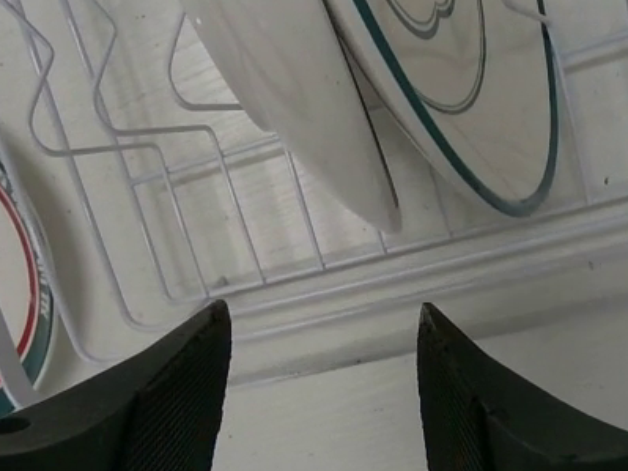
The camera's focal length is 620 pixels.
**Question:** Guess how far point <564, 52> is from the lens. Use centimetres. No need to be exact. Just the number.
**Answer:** 26

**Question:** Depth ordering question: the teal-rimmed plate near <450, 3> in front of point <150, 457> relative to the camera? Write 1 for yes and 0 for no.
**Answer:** 0

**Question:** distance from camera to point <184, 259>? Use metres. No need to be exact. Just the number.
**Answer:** 0.32

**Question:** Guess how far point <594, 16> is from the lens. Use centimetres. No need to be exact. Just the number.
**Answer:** 26

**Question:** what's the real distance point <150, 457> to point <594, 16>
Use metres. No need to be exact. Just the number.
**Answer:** 0.26

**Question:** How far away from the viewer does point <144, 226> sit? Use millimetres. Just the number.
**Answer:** 324

